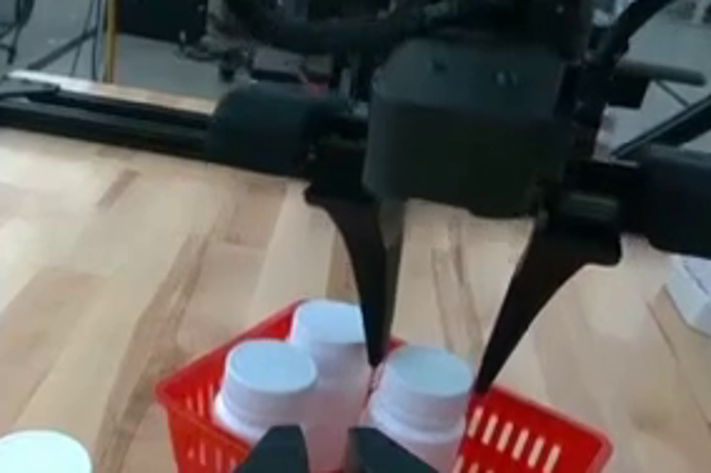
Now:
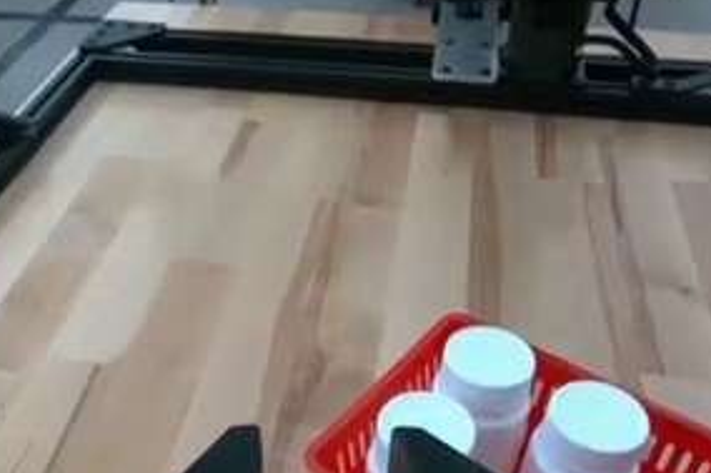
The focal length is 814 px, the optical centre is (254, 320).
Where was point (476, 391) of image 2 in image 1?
[323, 348]
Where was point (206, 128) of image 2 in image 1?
[88, 171]
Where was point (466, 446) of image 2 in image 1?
[308, 380]
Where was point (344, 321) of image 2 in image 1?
[204, 327]
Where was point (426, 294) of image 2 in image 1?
hidden
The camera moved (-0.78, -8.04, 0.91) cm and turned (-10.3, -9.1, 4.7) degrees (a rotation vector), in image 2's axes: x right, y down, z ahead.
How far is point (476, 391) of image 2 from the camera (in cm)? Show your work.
In image 1: (323, 348)
Lens distortion: small
Corrected for the turn = (323, 348) rotated by (10.3, 9.1, -4.7) degrees = (454, 188)
Parallax in y = 188 - 391 = -203 px
Pixels from centre = 188 - 320 = -132 px
Depth = (focal length * move down - pixels from centre * move ahead) / parallax = (814 * (-8.04) - (-132) * 0.91) / (-203) = (-6544.56 - (-120.12)) / (-203) = -6424.44 / (-203) = 31.6 cm
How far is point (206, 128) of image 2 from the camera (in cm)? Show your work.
In image 1: (88, 171)
Lens distortion: small
Corrected for the turn = (88, 171) rotated by (10.3, 9.1, -4.7) degrees = (197, 27)
Parallax in y = 27 - 128 = -101 px
Pixels from centre = 27 - 320 = -293 px
Depth = (focal length * move down - pixels from centre * move ahead) / parallax = (814 * (-8.04) - (-293) * 0.91) / (-101) = (-6544.56 - (-266.63)) / (-101) = -6277.93 / (-101) = 62.2 cm
